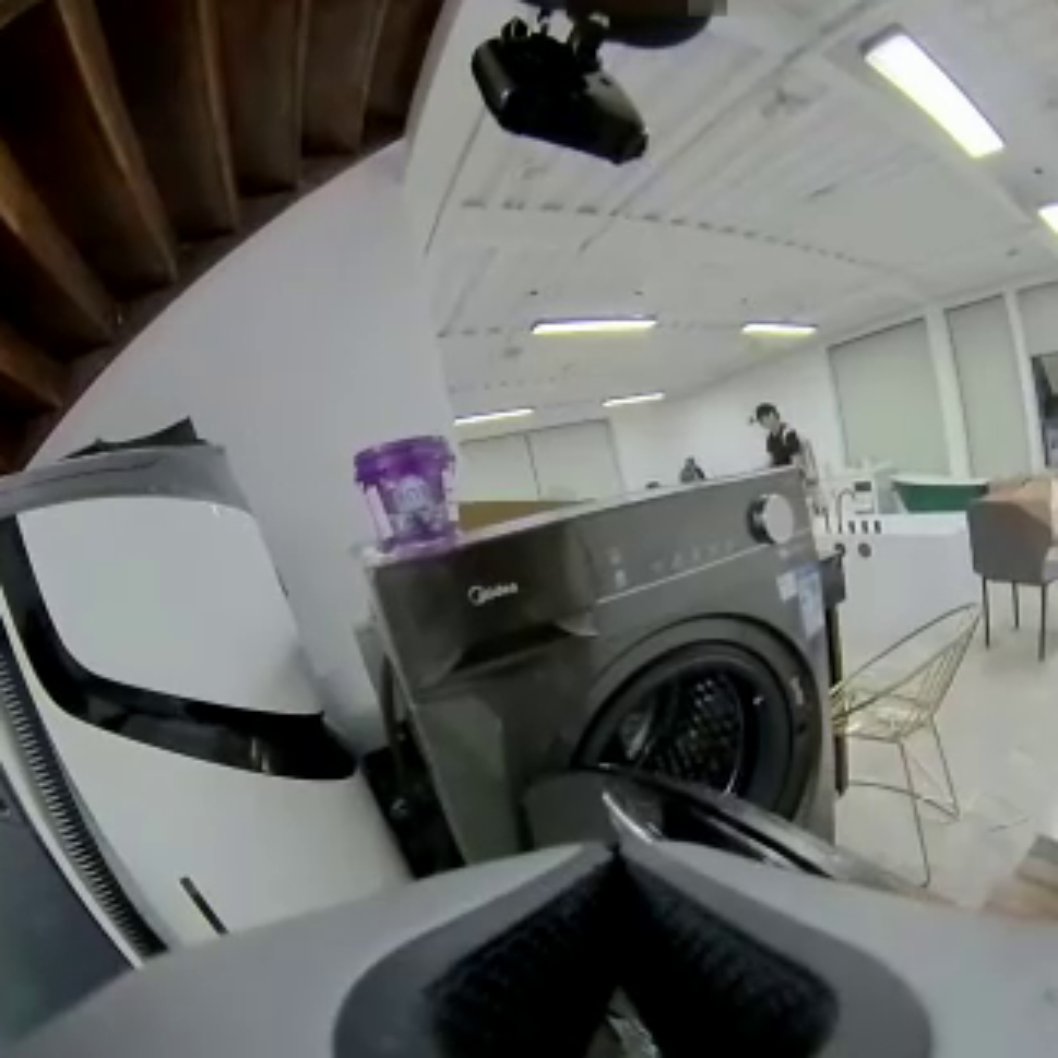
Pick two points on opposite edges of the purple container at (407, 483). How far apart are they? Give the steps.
True span ≈ 13.2 cm
Opposite edges: (369, 500), (449, 484)
Span in pixels = √((449 − 369)² + (500 − 484)²) = 82 px
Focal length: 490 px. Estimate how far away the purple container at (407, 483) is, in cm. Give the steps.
Depth = focal length × true span / span in pixels = 490 × 13.2 / 82 = 78.9 cm
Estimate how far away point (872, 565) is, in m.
2.832
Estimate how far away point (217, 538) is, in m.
0.489
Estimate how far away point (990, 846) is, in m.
1.121
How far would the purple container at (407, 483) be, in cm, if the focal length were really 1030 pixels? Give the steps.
Depth = focal length × true span / span in pixels = 1030 × 13.2 / 82 = 165.8 cm
